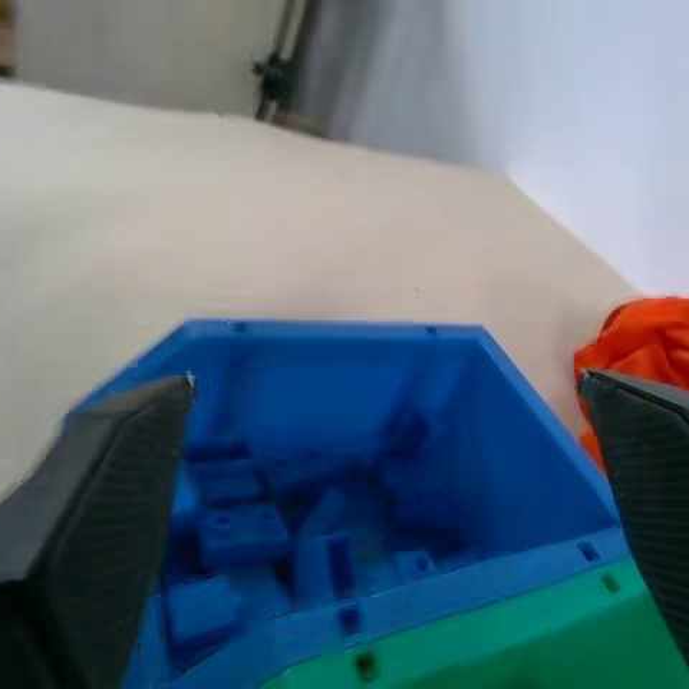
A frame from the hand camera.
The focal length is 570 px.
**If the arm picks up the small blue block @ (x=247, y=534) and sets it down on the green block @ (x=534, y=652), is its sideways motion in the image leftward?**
no

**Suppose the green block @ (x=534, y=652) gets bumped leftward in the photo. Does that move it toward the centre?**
yes

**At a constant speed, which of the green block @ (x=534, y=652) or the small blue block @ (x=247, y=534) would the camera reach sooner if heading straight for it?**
the green block

